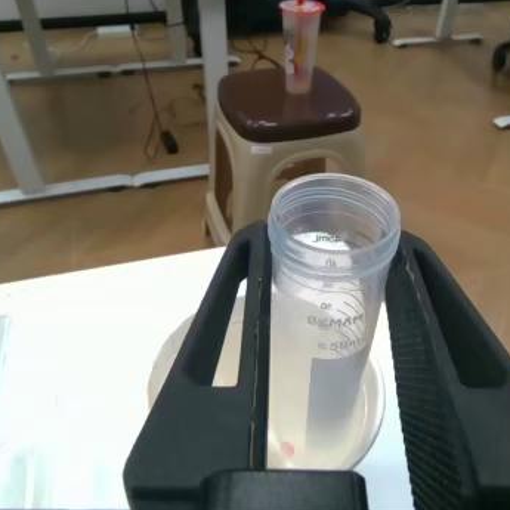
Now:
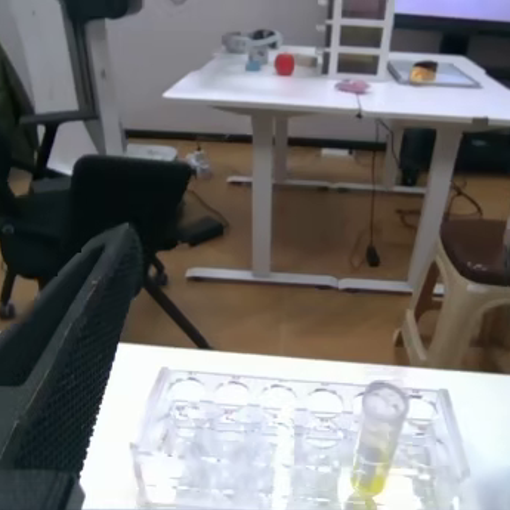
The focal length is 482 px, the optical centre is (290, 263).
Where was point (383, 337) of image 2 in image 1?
[193, 229]
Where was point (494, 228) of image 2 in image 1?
[274, 77]
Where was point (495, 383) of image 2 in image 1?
[196, 262]
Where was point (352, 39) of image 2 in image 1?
out of view
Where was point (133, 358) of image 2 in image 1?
out of view
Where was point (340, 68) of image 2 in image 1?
out of view
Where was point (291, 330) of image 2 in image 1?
[83, 247]
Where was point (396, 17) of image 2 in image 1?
out of view
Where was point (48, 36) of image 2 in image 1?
out of view
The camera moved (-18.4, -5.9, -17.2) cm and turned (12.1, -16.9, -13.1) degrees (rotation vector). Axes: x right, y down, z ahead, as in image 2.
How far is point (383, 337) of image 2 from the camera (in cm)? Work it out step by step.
Same point in image 1: (193, 229)
Lens distortion: small
With the camera's turn undone = (193, 229) rotated by (-12.1, 16.9, 13.1) degrees = (334, 326)
Parallax in x = 334 - 383 = -49 px
Pixels from centre = 334 - 290 = 44 px
Depth = (focal length * move right - pixels from centre * move ahead) / parallax = (482 * (-18.4) - 44 * (-17.2)) / (-49) = (-8868.8 - (-756.8)) / (-49) = -8112 / (-49) = 165.6 cm
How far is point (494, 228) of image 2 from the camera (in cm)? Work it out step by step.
Same point in image 1: (274, 77)
Lens distortion: small
With the camera's turn undone = (274, 77) rotated by (-12.1, 16.9, 13.1) degrees = (447, 198)
Parallax in x = 447 - 494 = -47 px
Pixels from centre = 447 - 290 = 157 px
Depth = (focal length * move right - pixels from centre * move ahead) / parallax = (482 * (-18.4) - 157 * (-17.2)) / (-47) = (-8868.8 - (-2700.4)) / (-47) = -6168.4 / (-47) = 131.2 cm
